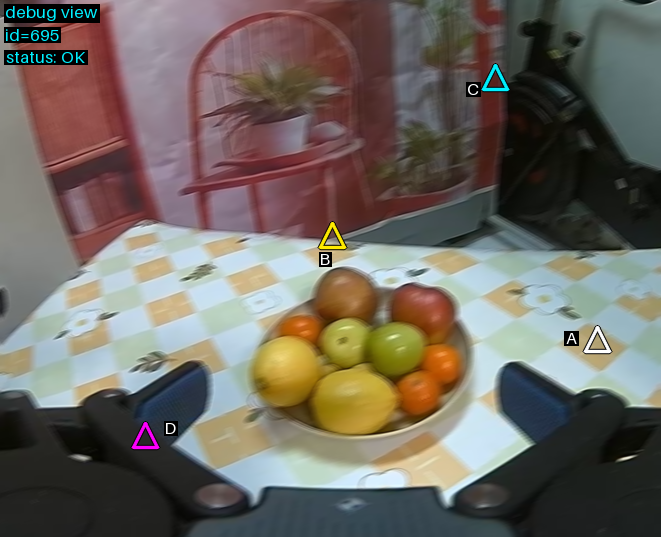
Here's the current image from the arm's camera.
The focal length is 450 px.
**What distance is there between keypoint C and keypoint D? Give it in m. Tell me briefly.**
approx 1.365 metres

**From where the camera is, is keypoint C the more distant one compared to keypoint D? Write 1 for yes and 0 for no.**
1

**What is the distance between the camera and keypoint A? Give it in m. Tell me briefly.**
0.401 metres from the camera.

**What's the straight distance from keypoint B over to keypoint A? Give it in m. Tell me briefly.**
Roughly 0.850 metres.

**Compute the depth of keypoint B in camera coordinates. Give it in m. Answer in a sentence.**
The camera is 1.192 metres from keypoint B.

